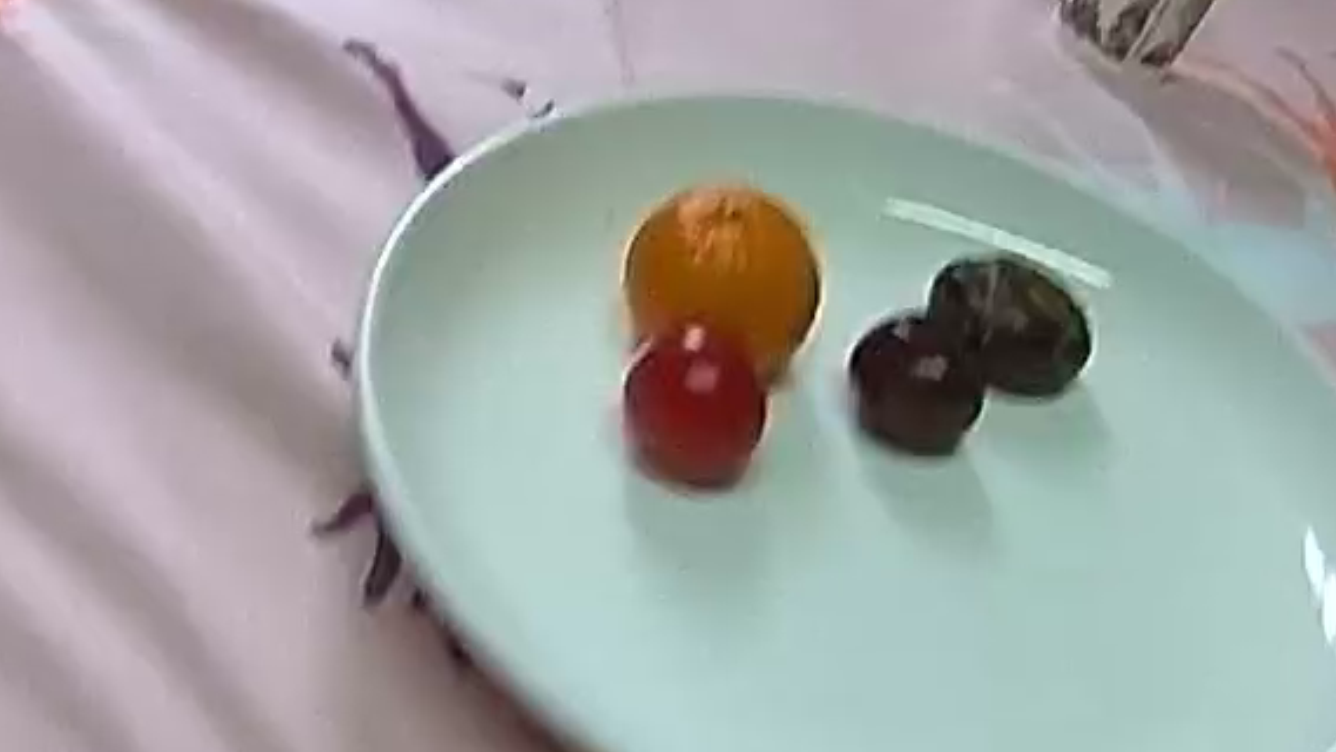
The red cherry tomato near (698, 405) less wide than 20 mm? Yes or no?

No

